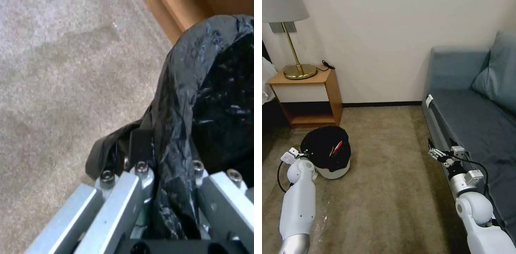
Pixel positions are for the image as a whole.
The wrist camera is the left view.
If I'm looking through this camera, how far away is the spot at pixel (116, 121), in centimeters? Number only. 40.7
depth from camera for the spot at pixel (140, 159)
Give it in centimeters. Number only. 10.5
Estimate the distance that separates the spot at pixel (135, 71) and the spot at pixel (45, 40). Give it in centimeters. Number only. 22.5
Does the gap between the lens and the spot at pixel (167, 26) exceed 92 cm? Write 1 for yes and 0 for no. 0
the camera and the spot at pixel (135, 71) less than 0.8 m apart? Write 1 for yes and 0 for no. 1
